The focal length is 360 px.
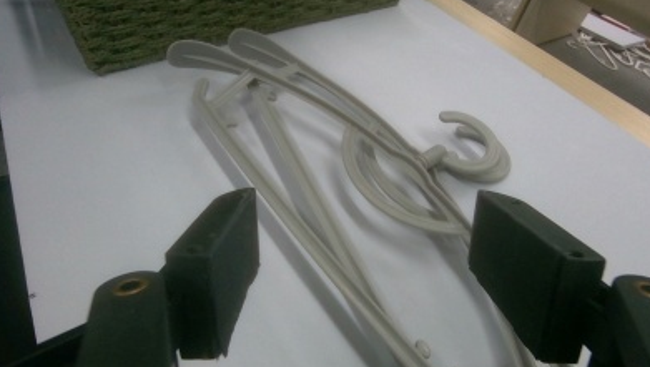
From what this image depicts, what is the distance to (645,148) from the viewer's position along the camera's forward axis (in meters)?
0.342

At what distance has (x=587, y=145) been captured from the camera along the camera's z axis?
1.104ft

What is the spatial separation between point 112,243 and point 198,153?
9.0cm

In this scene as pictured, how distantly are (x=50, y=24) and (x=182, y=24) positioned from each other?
6.04 inches

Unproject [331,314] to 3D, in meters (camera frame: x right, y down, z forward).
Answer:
(0.004, 0.079, 0.216)

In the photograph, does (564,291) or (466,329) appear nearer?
(564,291)

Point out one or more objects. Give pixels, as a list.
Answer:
- stacked hangers (353, 170)

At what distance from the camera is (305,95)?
0.327 m

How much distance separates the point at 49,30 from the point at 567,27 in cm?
222.8

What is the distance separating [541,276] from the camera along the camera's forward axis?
72 mm

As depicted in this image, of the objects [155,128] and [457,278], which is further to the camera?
[155,128]

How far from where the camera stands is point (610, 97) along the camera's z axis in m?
0.426

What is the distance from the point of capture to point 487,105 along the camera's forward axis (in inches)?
14.26

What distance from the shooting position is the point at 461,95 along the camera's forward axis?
369 mm

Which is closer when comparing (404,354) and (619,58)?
(404,354)

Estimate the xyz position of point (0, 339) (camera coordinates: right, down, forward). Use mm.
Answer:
(-173, 84, 195)

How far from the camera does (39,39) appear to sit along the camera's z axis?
0.362 meters

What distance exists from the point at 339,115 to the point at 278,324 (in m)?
0.184
